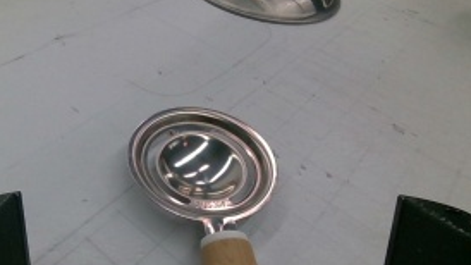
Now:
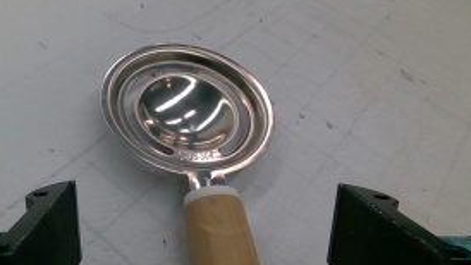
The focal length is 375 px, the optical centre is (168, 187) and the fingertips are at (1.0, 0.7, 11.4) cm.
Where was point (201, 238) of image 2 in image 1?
out of view
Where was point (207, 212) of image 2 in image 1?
[220, 253]
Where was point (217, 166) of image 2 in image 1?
[229, 212]
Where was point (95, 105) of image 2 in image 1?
[121, 160]
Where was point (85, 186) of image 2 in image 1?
[113, 232]
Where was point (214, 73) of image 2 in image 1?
[223, 131]
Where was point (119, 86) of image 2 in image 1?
[142, 144]
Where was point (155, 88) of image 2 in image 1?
[173, 145]
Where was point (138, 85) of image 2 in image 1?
[159, 142]
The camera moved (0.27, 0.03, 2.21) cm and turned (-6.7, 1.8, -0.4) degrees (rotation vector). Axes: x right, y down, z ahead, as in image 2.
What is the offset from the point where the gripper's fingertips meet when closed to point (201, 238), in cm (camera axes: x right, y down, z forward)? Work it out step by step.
Match in image 1: out of view, so can't triangulate
Depth by eye ≈ 12.0 cm
Right of the camera = (x - centre x) * depth / focal length = (201 - 168) * 12.0 / 375 = 1.1 cm
Down from the camera = (y - centre y) * depth / focal length = (238 - 187) * 12.0 / 375 = 1.6 cm
From the fingertips = (right, down, depth) - fingertips = (1.1, 1.6, 12.0) - (1.0, 0.7, 11.4) = (0.1, 0.9, 0.6) cm
Is that point where the fingertips would close? maybe
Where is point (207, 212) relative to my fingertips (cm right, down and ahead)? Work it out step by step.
Match in image 1: (220, 253)
Lens distortion: small
Corrected for the turn = (220, 253) rotated by (6.7, -1.8, 0.4) degrees = (207, 209)
Shift in y = 209 - 212 = -3 px, too small to triangulate
Depth by eye ≈ 12.4 cm
Right of the camera = (x - centre x) * depth / focal length = (207 - 168) * 12.4 / 375 = 1.3 cm
Down from the camera = (y - centre y) * depth / focal length = (212 - 187) * 12.4 / 375 = 0.8 cm
From the fingertips = (right, down, depth) - fingertips = (1.3, 0.8, 12.4) - (1.0, 0.7, 11.4) = (0.3, 0.1, 1.0) cm
Is that point where the fingertips would close? maybe
